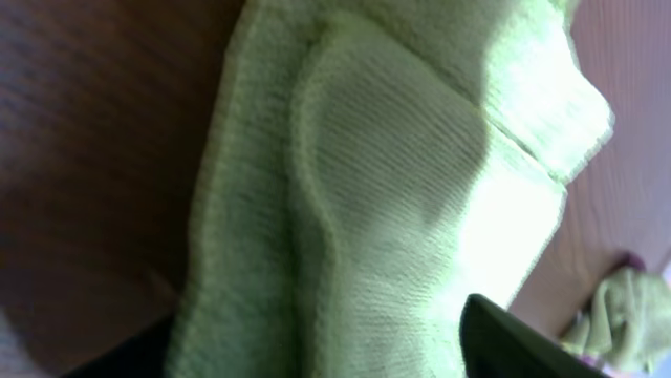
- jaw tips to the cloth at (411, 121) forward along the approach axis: 25 mm
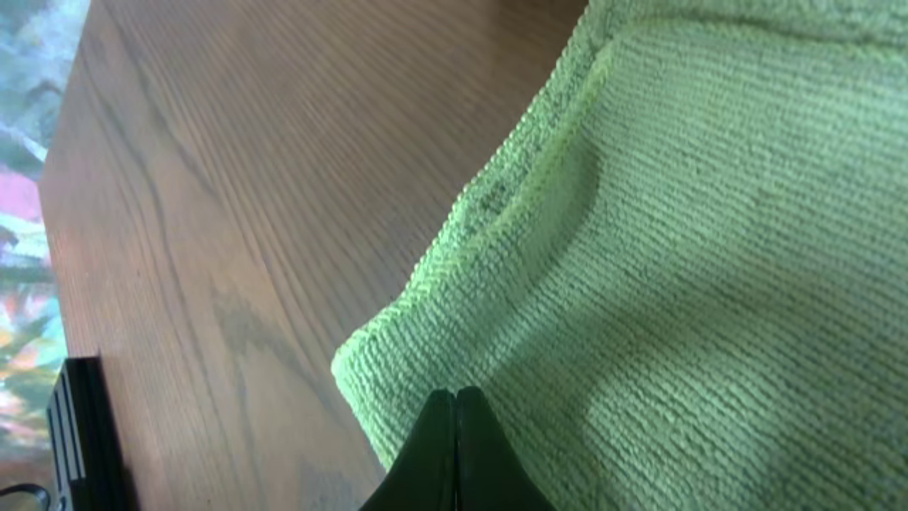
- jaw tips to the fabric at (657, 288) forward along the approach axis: 13 mm
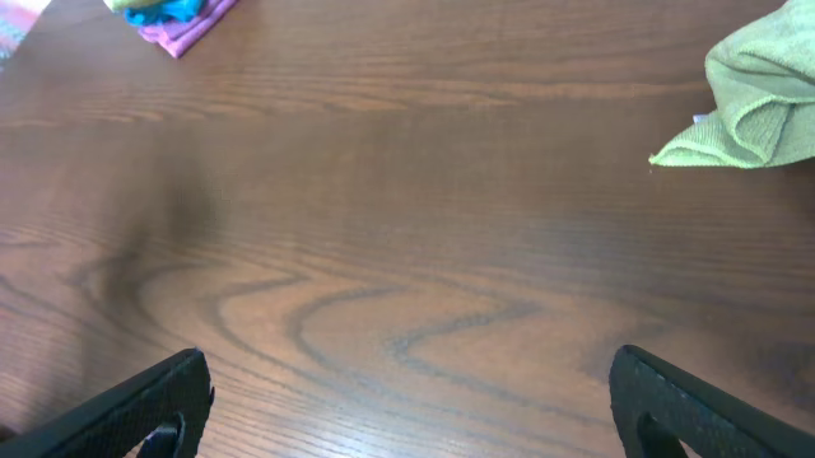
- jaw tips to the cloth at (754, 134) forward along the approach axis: 201 mm
